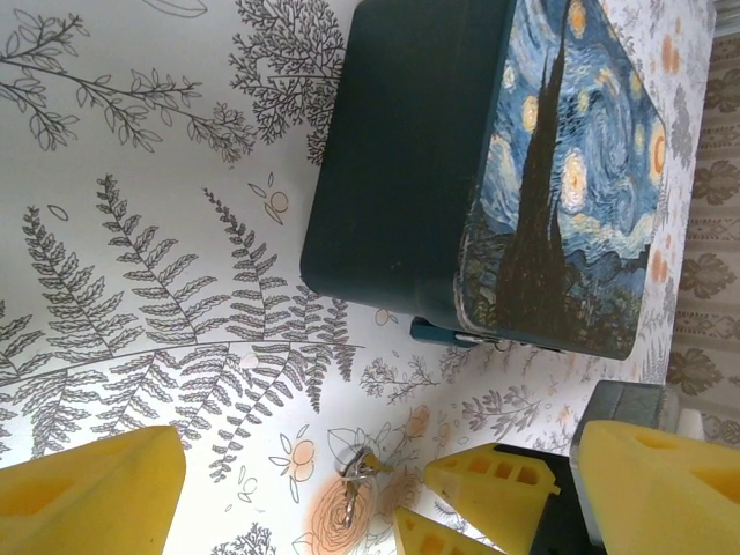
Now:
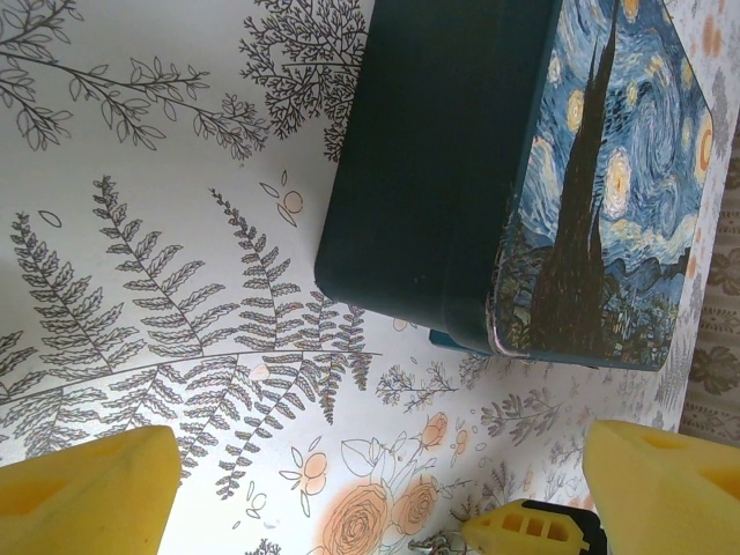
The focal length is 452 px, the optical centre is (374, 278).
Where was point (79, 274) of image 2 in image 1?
[83, 264]
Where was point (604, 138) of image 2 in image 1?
[558, 139]
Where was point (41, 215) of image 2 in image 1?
[49, 209]
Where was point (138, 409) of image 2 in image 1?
[136, 392]
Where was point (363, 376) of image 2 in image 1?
[348, 367]
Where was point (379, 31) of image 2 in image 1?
[356, 47]
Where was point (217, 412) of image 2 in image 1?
[210, 397]
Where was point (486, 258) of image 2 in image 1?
[452, 241]
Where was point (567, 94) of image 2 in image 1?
[521, 99]
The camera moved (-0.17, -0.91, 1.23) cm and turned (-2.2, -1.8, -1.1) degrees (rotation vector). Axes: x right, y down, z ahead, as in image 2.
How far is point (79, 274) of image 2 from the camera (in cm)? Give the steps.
Same point in image 1: (83, 264)
Lens distortion: small
Without the rotation = (83, 264) rotated by (2.2, 1.8, 1.1) degrees = (103, 242)
Shift in y = 242 − 274 = -32 px
Pixels from centre = 242 − 278 = -36 px
Depth = (focal length × move down − pixels from centre × move ahead) ÷ shift = (452 × (-0.91) − (-36) × 1.23) ÷ (-32) = (-411.32 − (-44.28)) ÷ (-32) = -367.04 ÷ (-32) = 11.5 cm
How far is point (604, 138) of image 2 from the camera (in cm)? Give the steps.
Same point in image 1: (558, 139)
Lens distortion: small
Without the rotation = (558, 139) rotated by (2.2, 1.8, 1.1) degrees = (580, 122)
Shift in x = 580 − 604 = -24 px
Pixels from centre = 580 − 374 = 206 px
Depth = (focal length × move right − pixels from centre × move ahead) ÷ shift = (452 × (-0.17) − 206 × 1.23) ÷ (-24) = (-76.84 − 253.38) ÷ (-24) = -330.22 ÷ (-24) = 13.8 cm
